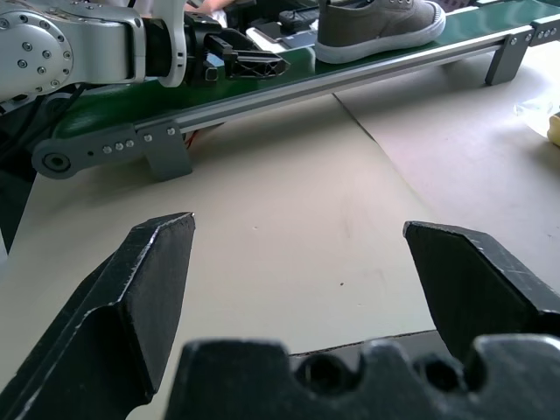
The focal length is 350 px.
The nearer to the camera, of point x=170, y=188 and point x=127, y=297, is point x=127, y=297.
